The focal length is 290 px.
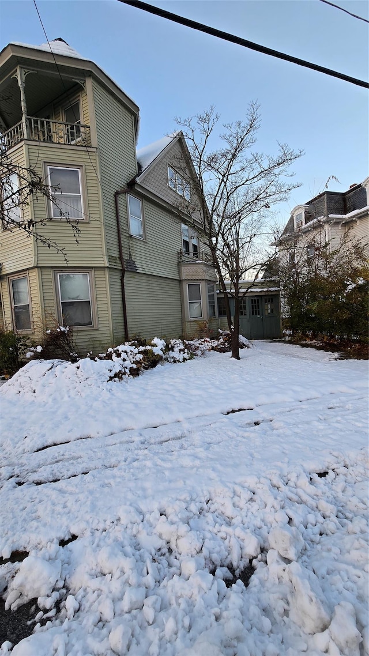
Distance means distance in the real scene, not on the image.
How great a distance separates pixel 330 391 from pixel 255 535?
4.20 meters

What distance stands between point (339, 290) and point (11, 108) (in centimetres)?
1390

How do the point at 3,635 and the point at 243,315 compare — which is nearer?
the point at 3,635

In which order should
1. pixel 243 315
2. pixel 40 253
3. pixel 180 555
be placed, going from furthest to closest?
pixel 243 315, pixel 40 253, pixel 180 555

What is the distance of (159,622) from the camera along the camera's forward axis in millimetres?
1615

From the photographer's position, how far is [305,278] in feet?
41.2

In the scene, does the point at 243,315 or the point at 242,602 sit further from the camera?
the point at 243,315

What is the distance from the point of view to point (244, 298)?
15.8 meters

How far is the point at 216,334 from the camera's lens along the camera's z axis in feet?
40.5

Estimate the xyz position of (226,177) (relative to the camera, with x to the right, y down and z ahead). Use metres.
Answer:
(1.31, -4.67, 8.87)

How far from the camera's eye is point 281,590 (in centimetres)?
177

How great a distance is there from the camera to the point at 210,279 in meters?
14.7

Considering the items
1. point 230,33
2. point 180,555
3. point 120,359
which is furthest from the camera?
point 120,359

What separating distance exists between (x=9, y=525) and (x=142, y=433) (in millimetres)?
1941

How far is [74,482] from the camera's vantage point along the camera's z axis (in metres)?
3.02

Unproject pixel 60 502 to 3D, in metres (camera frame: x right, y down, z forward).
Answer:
(-1.16, 1.64, 2.67)

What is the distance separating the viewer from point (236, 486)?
2.70 meters

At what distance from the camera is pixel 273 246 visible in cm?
1309

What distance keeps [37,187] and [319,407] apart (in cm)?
523

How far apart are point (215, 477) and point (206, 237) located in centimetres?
786

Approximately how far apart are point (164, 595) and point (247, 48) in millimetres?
5469

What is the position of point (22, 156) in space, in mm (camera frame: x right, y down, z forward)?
(-4912, -5192, 8656)

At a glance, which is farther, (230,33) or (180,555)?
(230,33)
